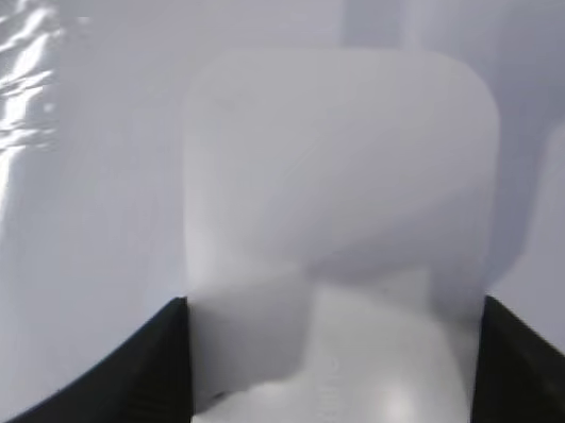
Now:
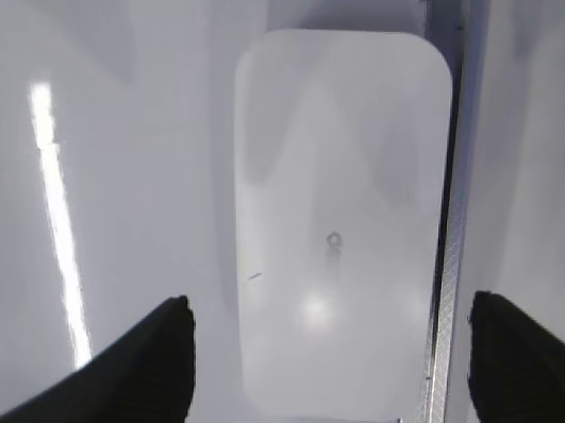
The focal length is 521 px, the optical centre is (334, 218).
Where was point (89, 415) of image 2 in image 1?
on the gripper
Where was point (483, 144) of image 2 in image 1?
out of view
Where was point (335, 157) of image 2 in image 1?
out of view
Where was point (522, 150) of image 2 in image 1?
out of view
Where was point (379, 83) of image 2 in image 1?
out of view
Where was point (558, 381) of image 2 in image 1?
on the gripper
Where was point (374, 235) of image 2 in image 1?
out of view
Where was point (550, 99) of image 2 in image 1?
out of view
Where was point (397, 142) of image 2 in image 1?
out of view
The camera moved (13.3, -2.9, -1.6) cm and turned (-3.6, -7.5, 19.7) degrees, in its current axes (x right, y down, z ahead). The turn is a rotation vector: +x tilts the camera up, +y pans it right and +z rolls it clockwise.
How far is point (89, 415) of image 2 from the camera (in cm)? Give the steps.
Same point in image 1: it moves with the camera, so can't triangulate
Depth by eye ≈ 7.4 cm
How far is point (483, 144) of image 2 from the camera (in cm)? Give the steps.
Same point in image 1: out of view, so can't triangulate
Depth by eye ≈ 18.6 cm
